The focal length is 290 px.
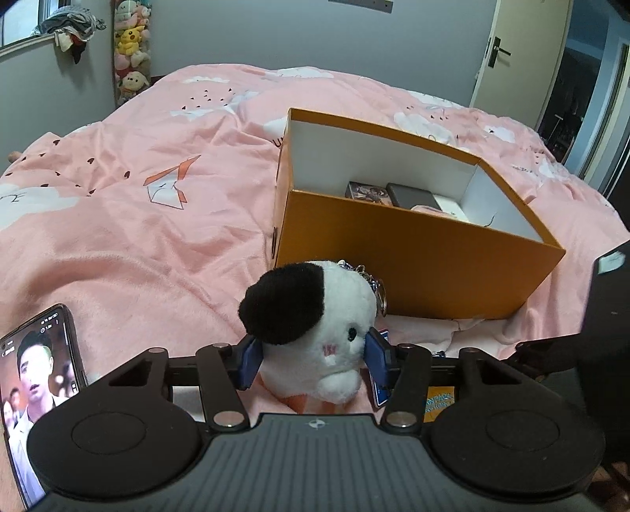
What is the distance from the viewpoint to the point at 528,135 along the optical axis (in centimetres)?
82.9

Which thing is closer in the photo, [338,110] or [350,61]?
[338,110]

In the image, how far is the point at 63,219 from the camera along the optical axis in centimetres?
15.5

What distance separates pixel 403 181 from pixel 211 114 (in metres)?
0.34

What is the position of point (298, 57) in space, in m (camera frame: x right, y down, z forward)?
(-0.080, -1.171, 1.364)

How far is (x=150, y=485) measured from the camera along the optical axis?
36mm

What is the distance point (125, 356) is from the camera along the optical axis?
0.411 ft

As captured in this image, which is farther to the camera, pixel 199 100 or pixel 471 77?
pixel 471 77

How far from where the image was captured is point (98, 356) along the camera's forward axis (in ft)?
0.39

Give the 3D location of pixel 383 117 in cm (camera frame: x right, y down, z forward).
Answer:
(12.9, -26.8, 47.6)

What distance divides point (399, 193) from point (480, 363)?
311 millimetres

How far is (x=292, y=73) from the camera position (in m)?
0.83

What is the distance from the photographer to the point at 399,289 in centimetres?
22.8

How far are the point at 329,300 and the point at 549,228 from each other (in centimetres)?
35.1

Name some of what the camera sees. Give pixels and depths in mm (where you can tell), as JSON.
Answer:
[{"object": "phone", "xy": [36, 390]}, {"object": "black-and-white panda plush keychain", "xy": [315, 323], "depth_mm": 121}, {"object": "orange box", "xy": [417, 252], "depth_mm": 200}, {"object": "pink bedspread", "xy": [138, 205], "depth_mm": 250}, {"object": "door", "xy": [520, 51]}]

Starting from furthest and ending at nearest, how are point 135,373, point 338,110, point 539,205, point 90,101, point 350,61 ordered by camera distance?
point 350,61 > point 90,101 > point 338,110 > point 539,205 > point 135,373

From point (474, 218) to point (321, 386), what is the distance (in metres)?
0.34

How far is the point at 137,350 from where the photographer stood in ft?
0.43
